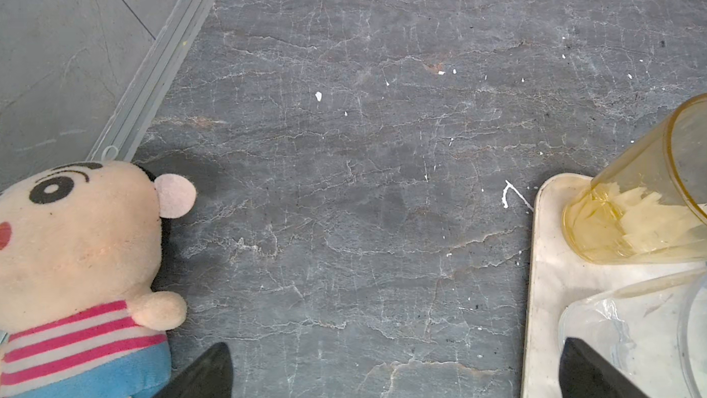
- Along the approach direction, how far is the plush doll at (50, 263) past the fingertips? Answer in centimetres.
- The gripper's remaining advance to be level with the plush doll at (50, 263) is 9.2 cm.
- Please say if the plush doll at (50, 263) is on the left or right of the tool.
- To grasp the plush doll at (50, 263), the jaws have to slide left.
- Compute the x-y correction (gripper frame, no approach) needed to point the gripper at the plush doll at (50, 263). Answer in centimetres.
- The sideways and vertical offset from the gripper's axis to the plush doll at (50, 263) is 20.3 cm to the left and 4.5 cm down.
